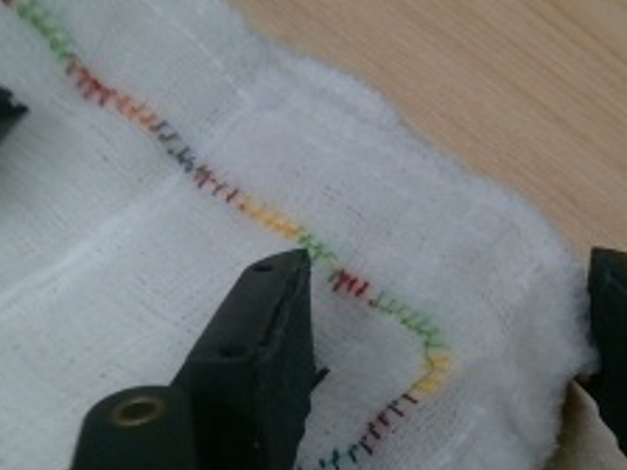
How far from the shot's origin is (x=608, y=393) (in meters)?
0.082

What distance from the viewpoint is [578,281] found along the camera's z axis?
0.089 meters

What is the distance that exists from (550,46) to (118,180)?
102 millimetres

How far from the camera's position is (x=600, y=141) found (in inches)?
5.06

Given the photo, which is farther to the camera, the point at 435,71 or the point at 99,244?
the point at 435,71

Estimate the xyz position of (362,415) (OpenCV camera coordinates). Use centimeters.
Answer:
(0.7, 2.6, 8.6)

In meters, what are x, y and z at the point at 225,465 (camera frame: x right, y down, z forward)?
(-0.009, 0.025, 0.067)

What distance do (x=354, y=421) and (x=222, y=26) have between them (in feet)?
0.253

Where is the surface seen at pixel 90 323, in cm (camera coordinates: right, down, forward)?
(-3.3, 1.4, 9.8)

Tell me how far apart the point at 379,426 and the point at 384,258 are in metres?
0.026

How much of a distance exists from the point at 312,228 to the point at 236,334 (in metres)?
0.033

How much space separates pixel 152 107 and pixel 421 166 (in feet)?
0.159

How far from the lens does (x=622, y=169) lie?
0.411ft

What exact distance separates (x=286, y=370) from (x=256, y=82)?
0.204ft

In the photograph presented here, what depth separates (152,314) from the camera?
0.319 ft

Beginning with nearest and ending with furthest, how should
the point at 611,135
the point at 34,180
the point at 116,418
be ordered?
1. the point at 116,418
2. the point at 34,180
3. the point at 611,135

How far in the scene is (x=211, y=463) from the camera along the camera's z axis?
67 millimetres

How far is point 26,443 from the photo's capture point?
0.298 ft

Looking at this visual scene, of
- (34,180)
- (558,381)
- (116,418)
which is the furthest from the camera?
(34,180)

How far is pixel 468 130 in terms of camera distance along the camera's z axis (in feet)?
0.433

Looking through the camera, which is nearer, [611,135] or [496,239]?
[496,239]

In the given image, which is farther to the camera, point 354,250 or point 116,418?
point 354,250

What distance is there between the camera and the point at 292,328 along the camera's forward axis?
3.12 inches
